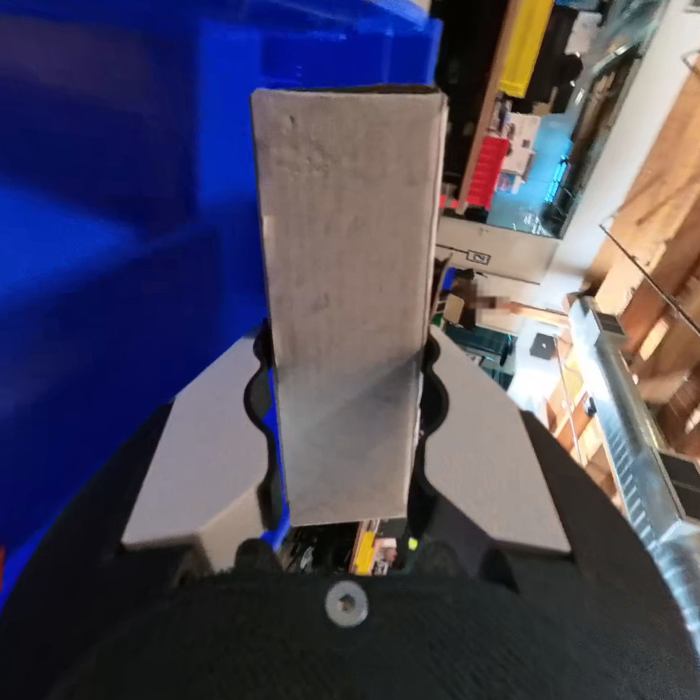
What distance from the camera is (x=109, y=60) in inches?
5.51

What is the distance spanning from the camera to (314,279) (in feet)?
0.36

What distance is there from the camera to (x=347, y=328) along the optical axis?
0.380 feet

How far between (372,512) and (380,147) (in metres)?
0.13

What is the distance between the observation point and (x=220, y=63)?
0.625 ft

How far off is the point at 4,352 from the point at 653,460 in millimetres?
3605

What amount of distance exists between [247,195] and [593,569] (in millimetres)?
255

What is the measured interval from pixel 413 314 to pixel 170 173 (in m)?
0.15

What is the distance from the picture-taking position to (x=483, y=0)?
1453 mm

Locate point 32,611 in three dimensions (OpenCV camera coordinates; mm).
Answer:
(-46, 38, 51)

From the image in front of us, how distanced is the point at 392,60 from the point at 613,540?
24.2cm

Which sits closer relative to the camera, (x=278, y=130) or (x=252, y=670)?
(x=252, y=670)

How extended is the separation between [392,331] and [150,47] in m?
0.16

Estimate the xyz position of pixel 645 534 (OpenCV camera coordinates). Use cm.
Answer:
(211.4, 133.2, 255.7)

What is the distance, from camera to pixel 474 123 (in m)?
1.54

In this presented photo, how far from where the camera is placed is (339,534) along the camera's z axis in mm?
3605

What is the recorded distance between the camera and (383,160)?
10.0 cm

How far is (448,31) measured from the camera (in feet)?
6.01

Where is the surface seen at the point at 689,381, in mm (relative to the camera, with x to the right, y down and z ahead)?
(3686, 350, 3904)
